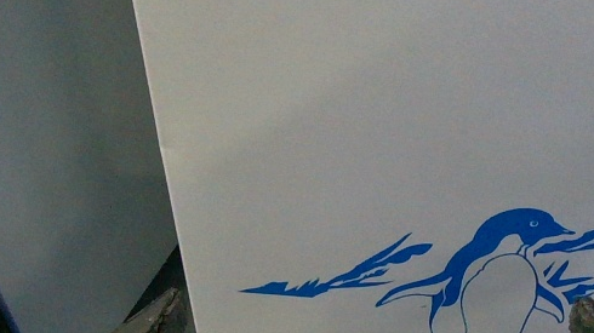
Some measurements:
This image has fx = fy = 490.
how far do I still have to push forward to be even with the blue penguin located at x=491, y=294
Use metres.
approx. 0.129 m
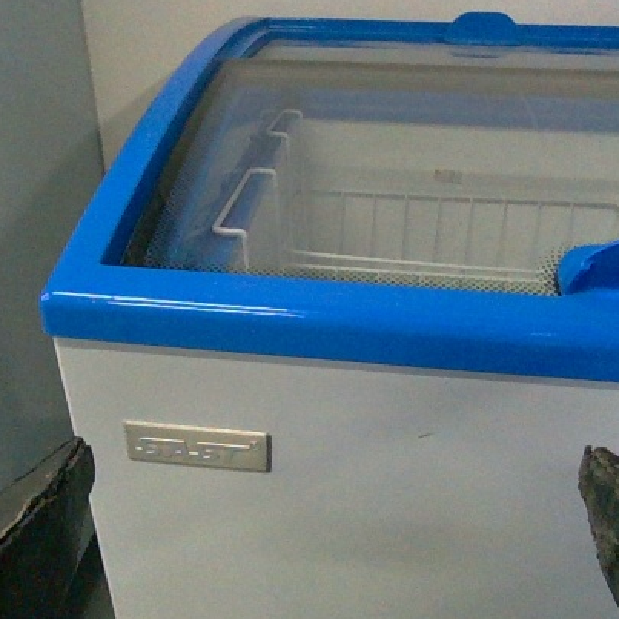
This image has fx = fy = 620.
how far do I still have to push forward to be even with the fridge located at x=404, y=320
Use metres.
approx. 0.136 m
